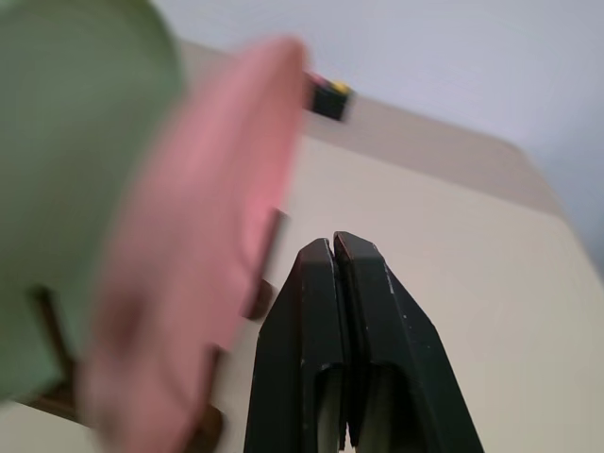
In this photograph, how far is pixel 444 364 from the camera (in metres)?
0.061

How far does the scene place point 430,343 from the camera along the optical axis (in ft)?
0.208

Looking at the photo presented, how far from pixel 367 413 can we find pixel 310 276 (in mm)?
26

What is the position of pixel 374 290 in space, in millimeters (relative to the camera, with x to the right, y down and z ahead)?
(14, 12, 69)

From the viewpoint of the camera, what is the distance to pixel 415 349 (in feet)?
0.202

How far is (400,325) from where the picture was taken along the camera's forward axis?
6.4 cm

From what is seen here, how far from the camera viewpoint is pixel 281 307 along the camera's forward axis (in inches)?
2.75

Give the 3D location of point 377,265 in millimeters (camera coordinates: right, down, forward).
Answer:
(16, 8, 75)

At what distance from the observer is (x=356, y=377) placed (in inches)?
2.49

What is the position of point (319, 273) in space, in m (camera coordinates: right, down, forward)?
(0.004, 0.009, 0.074)

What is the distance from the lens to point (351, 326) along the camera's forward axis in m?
0.067

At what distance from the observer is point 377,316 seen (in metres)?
0.064

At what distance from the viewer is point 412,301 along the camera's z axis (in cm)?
7.0
